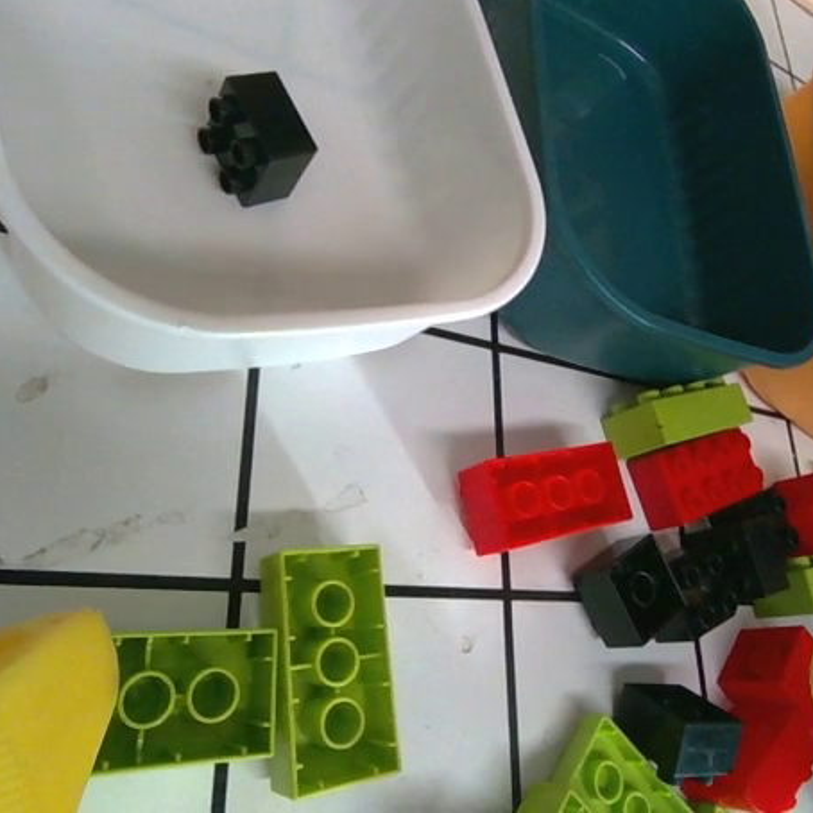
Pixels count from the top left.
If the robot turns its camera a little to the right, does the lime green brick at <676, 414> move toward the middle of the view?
yes
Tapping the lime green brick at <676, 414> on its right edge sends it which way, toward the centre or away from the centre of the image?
toward the centre
